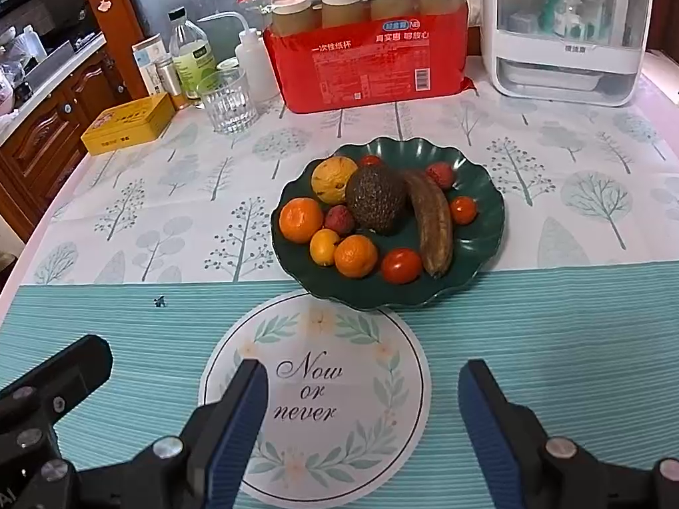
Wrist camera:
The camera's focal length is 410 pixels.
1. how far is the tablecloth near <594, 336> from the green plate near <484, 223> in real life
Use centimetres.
About 15.7 centimetres apart.
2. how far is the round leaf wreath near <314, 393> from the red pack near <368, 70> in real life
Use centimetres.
About 44.4 centimetres apart.
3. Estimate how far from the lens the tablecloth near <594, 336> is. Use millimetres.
Around 320 millimetres.
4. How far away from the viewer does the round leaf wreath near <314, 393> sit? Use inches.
The camera is 12.9 inches from the round leaf wreath near <314, 393>.
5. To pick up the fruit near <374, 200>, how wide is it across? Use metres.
0.064 metres
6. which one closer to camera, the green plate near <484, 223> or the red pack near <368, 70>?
The closer one is the green plate.
